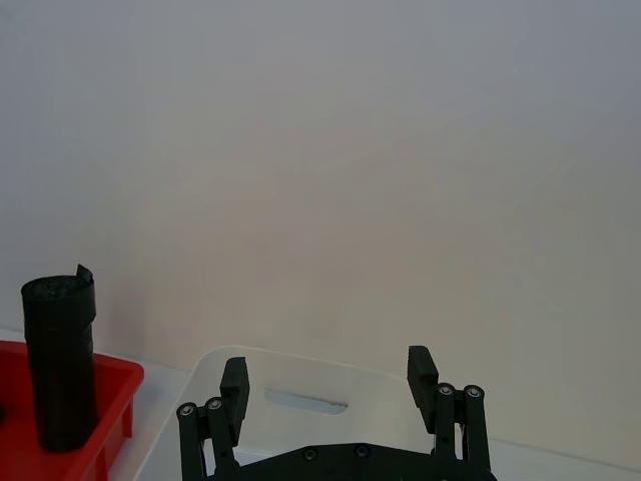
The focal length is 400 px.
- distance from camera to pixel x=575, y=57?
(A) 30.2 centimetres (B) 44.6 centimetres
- A
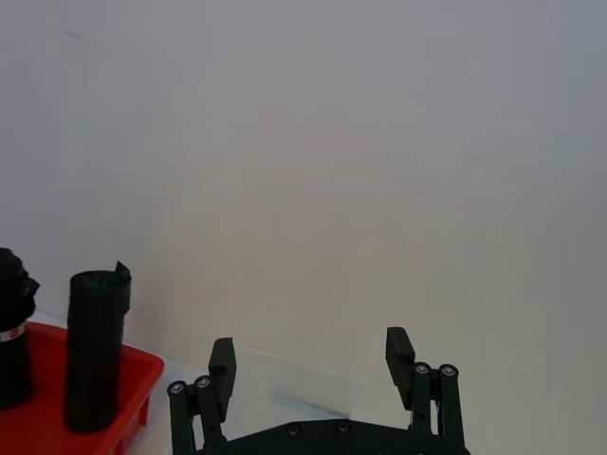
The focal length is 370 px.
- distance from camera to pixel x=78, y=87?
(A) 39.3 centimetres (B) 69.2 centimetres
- A
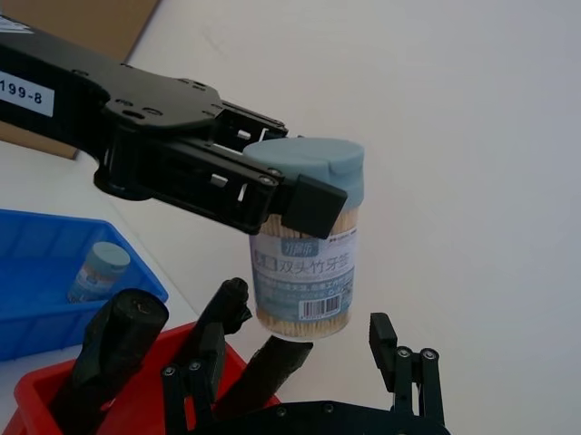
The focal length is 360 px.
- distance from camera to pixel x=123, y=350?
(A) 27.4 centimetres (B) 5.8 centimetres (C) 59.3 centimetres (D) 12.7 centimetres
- A
